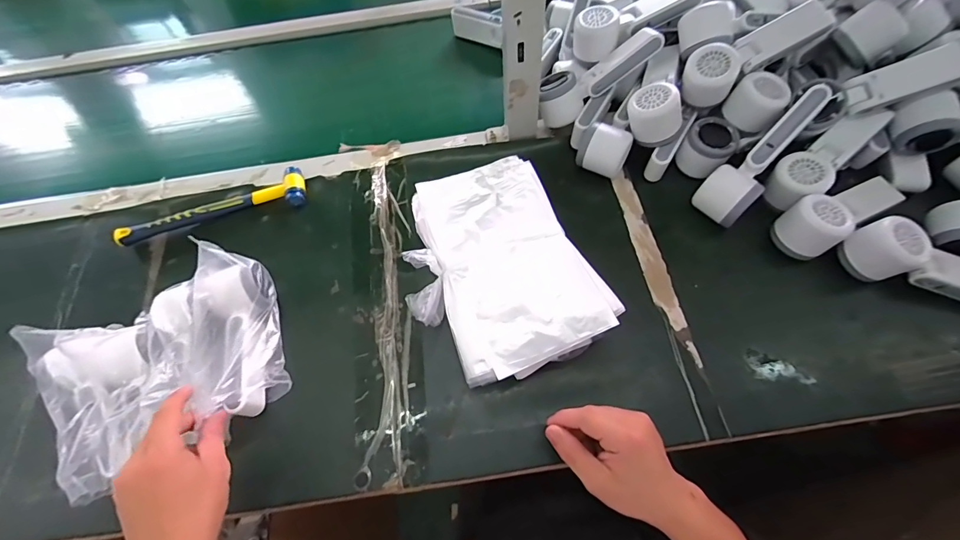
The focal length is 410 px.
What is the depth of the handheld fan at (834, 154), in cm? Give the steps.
Edge pixels: (765, 200), (894, 114)
True span across the view ≈ 18.2 cm
Span in the image = √((894 − 765)² + (200 − 114)²) = 155 px
Depth = focal length × true span ÷ span in the image = 410 × 18.2 ÷ 155 = 48.1 cm
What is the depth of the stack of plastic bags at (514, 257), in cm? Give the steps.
Edge pixels: (461, 173), (553, 361)
True span across the view ≈ 23.6 cm
Span in the image = √((553 − 461)² + (361 − 173)²) = 209 px
Depth = focal length × true span ÷ span in the image = 410 × 23.6 ÷ 209 = 46.3 cm
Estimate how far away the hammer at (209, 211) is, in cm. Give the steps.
Edge pixels: (116, 244), (304, 177)
True span across the view ≈ 26.7 cm
Span in the image = √((304 − 116)² + (244 − 177)²) = 200 px
Depth = focal length × true span ÷ span in the image = 410 × 26.7 ÷ 200 = 54.7 cm
